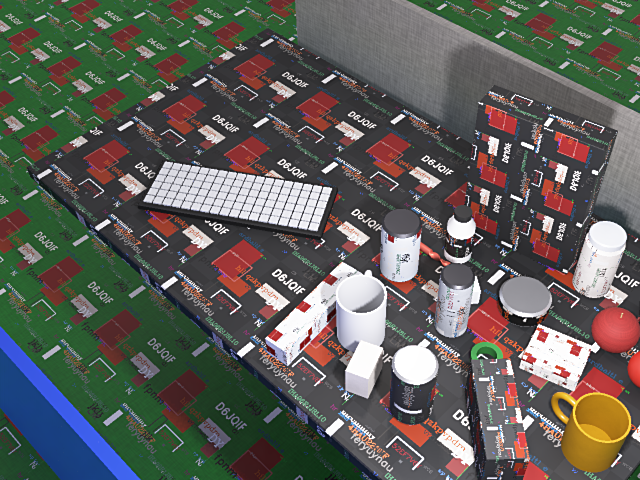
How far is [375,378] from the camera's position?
1263 millimetres

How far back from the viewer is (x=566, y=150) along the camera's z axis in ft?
4.038

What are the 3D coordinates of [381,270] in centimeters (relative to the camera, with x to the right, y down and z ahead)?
(10.7, 5.3, 141.2)

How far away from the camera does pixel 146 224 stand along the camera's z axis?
1516 mm

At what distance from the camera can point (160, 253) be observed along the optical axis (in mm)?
1467

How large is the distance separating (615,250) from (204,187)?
2.453 ft

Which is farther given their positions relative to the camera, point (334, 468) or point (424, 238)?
point (334, 468)

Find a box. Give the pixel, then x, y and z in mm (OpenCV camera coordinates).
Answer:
(535,176), at (345, -102, 1301)

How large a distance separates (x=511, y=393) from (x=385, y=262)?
333 millimetres

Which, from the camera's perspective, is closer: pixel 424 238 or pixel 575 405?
pixel 575 405

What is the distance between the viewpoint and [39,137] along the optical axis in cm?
263.3

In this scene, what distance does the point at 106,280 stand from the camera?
222.4 centimetres

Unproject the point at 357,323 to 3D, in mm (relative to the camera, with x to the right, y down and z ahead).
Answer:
(58, 129, 1251)

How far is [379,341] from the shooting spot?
130.8cm

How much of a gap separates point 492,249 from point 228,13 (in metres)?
1.962

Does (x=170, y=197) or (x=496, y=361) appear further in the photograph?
(x=170, y=197)

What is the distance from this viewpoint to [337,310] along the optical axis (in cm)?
127.0

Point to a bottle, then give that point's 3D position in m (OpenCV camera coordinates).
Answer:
(460, 235), at (0.238, -0.008, 1.375)

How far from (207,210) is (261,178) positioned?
0.127m
